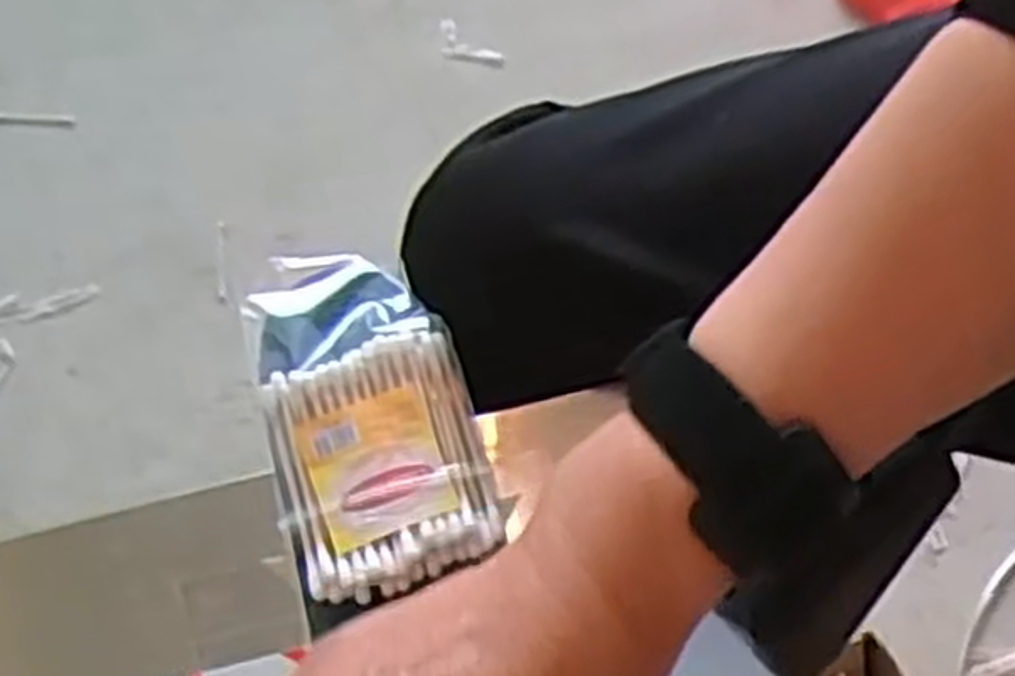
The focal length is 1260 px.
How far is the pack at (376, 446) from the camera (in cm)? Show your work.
Opposite edges: (328, 253), (416, 589)
Real size ≈ 10.8 cm
Apparent size = √((416 - 328)² + (589 - 253)²) = 347 px
Depth = focal length · real size / apparent size = 1260 · 10.8 / 347 = 39.2 cm
